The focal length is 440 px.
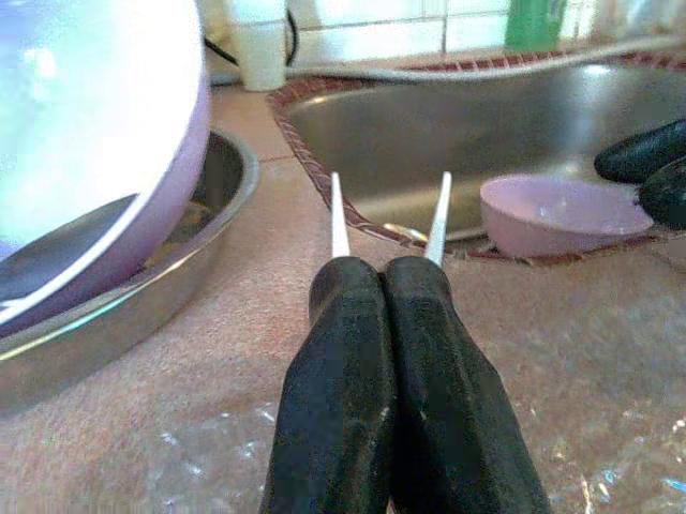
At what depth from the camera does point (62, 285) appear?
9.6cm

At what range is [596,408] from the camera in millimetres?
102

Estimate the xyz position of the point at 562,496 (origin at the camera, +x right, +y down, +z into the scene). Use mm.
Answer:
(44, 48, 86)

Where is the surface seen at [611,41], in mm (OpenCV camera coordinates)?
(313, -258, 500)

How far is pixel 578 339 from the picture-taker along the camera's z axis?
4.72 inches

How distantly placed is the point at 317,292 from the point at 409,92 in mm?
385

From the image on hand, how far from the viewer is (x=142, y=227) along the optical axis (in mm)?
107

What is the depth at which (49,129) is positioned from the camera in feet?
0.501

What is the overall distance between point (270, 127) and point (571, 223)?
292 mm

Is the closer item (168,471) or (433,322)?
(433,322)

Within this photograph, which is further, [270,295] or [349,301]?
[270,295]

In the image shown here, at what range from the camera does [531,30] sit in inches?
18.92

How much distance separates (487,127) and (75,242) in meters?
0.437

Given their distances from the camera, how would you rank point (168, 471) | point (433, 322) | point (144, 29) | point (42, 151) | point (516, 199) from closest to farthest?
point (433, 322) → point (168, 471) → point (144, 29) → point (42, 151) → point (516, 199)

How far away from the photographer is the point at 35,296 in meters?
0.095

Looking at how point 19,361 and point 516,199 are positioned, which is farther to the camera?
point 516,199

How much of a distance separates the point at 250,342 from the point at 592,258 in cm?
12.1

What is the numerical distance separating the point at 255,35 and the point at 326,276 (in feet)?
1.047

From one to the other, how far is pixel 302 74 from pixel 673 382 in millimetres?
384

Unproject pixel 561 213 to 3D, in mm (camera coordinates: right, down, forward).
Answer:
(207, -43, 411)

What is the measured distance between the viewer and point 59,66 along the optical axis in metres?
0.148

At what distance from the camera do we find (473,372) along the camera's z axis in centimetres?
6.5

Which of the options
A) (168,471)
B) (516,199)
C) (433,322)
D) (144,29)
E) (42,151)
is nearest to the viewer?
(433,322)
